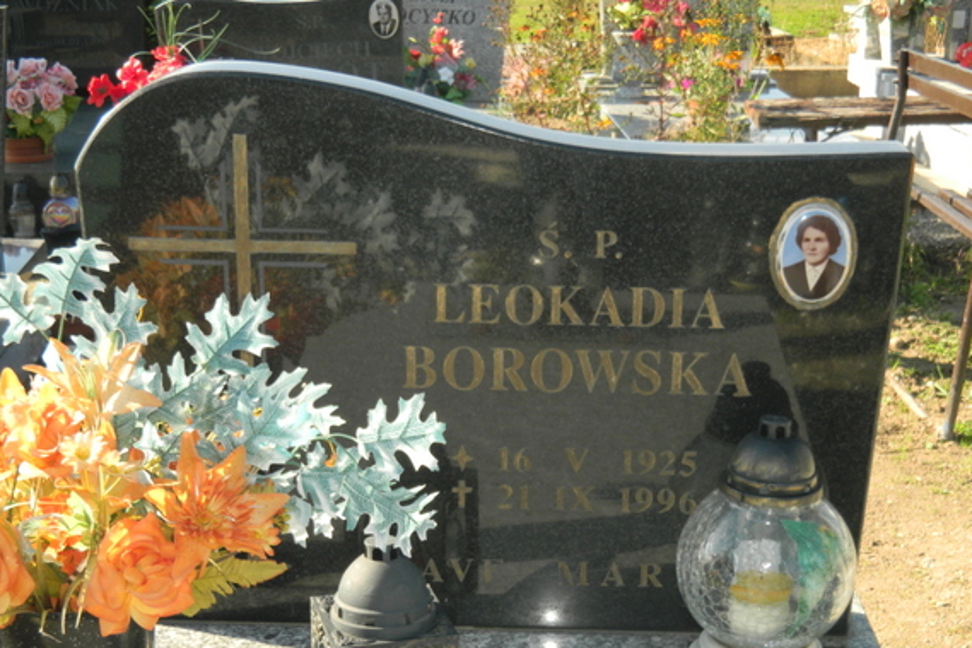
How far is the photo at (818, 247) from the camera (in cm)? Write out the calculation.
Edges: (813, 198), (813, 309)
Real span ≈ 12.5 cm
Span in pixels = 309 − 198 = 111 px
Focal length ≈ 1740 px
Distance from the camera = focal length × real span ÷ span in pixels = 1740 × 12.5 ÷ 111 = 195.9 cm
